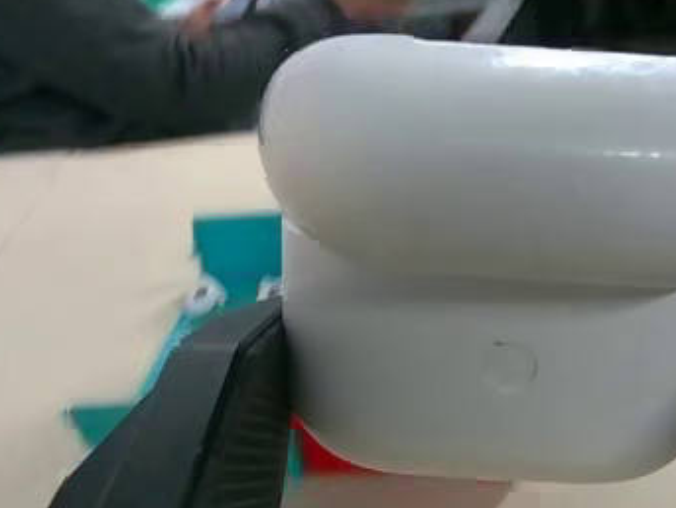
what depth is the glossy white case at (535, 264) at 7.5 cm
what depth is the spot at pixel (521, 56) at 7.5 cm
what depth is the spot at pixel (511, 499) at 26.4 cm
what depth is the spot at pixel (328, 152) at 7.4 cm
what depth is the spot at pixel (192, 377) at 7.9 cm
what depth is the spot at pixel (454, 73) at 7.4 cm
